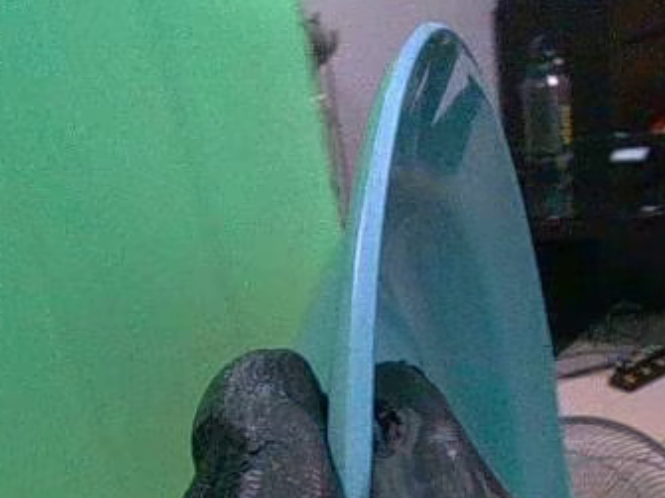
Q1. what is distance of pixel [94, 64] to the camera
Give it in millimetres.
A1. 350 millimeters

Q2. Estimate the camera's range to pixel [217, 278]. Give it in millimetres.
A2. 408 millimeters

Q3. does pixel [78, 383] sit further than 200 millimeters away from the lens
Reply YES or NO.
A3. YES

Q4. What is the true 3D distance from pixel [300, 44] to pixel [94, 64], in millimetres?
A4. 119 millimeters

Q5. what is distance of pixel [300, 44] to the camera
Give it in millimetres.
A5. 429 millimeters

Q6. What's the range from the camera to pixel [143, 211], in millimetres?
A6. 375 millimeters

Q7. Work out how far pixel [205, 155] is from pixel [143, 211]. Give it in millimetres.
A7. 43 millimeters

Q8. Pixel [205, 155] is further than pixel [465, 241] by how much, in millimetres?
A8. 190 millimeters

